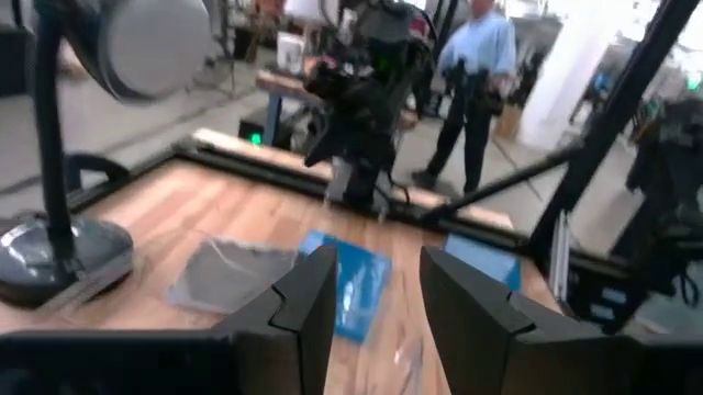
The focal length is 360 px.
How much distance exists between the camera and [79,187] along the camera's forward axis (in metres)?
0.510

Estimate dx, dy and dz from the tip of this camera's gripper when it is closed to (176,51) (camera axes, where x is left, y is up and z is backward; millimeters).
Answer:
(163, 148, -193)

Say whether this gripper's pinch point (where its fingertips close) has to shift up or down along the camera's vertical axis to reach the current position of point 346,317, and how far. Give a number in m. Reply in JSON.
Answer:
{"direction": "down", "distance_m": 0.123}

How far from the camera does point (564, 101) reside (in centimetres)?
426.6

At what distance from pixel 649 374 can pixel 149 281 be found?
18.56 inches

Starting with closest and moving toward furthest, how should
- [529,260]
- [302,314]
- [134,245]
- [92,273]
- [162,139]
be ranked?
[302,314] < [92,273] < [134,245] < [529,260] < [162,139]

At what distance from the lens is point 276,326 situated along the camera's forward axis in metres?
0.060

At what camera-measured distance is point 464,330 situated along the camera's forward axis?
0.077 meters

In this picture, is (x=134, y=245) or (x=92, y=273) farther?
(x=134, y=245)

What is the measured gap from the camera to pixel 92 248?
397 millimetres

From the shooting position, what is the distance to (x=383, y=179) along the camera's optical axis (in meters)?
0.703

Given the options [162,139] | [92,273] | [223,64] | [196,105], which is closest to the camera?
[92,273]

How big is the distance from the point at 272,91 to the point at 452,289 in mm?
1810

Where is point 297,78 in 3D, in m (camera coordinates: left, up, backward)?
(0.294, 0.631, -1.823)

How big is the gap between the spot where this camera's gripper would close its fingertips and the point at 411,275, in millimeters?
464

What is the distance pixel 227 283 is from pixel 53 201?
0.684ft

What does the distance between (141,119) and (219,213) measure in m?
3.048

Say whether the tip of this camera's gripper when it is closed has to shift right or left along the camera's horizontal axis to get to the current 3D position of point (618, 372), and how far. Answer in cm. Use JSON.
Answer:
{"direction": "right", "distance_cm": 2.0}

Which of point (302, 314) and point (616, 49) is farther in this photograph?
point (616, 49)

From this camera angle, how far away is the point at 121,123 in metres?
2.876

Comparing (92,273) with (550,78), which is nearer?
(92,273)

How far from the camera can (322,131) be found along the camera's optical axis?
49.9 cm

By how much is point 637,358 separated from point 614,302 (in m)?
0.813

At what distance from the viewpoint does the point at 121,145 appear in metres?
2.565

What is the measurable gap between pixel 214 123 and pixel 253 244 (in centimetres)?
325.7

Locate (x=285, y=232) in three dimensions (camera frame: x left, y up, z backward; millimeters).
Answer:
(112, -50, -574)

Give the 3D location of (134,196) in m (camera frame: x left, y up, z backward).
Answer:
(0.345, 0.007, -0.555)
